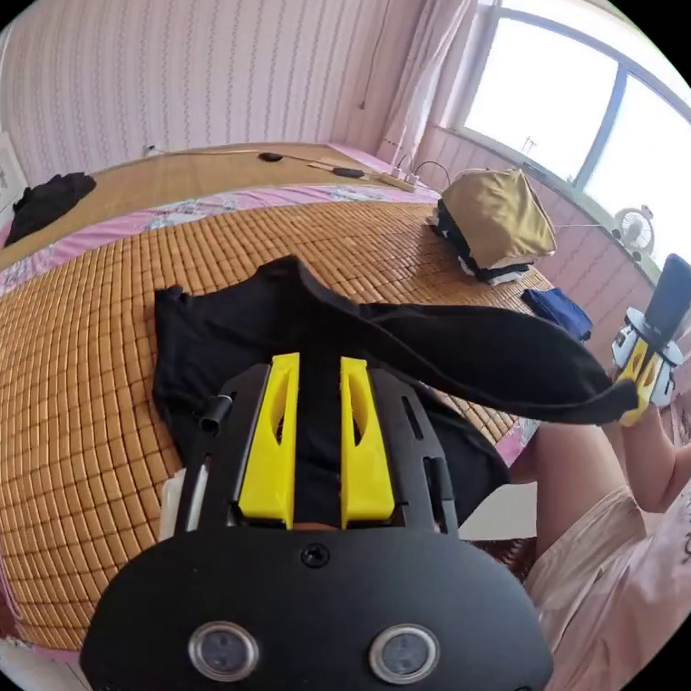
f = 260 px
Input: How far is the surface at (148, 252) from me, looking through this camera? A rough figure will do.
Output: 0.56 meters
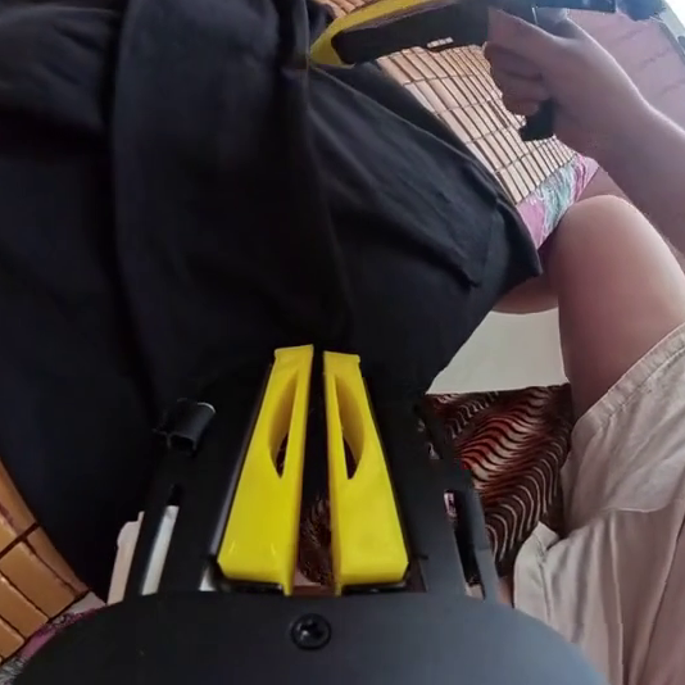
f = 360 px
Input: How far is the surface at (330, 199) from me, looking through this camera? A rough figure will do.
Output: 0.26 meters
